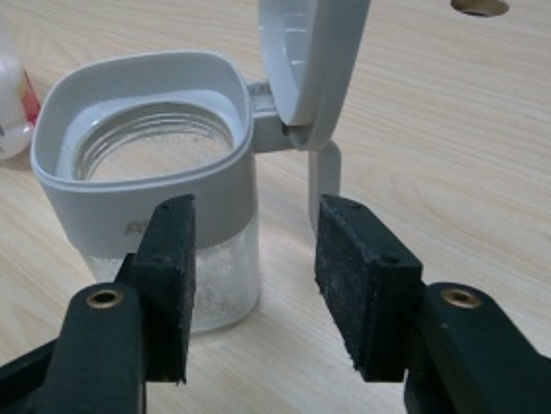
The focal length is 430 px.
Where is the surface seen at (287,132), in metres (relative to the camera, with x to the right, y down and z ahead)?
(0.003, -0.025, 0.146)

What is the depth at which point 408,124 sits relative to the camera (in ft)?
1.000

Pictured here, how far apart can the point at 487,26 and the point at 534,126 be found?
14.1 centimetres

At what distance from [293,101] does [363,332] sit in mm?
75

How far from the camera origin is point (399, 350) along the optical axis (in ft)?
0.266

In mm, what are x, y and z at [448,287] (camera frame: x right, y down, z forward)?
(29, 14, 77)

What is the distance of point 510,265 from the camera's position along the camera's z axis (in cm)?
23.1

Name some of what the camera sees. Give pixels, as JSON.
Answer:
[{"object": "jar", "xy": [140, 163]}]

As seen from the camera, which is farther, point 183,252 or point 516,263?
point 516,263

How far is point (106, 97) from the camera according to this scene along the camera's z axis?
0.168m

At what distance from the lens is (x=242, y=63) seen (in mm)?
356

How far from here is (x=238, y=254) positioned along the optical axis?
16.2 centimetres

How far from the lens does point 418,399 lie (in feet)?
0.243

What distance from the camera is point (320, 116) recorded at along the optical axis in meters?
0.116

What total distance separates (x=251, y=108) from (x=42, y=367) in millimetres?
103

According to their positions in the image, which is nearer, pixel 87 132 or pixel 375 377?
pixel 375 377

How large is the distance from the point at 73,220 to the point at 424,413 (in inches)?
4.32

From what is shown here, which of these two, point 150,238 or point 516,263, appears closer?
point 150,238
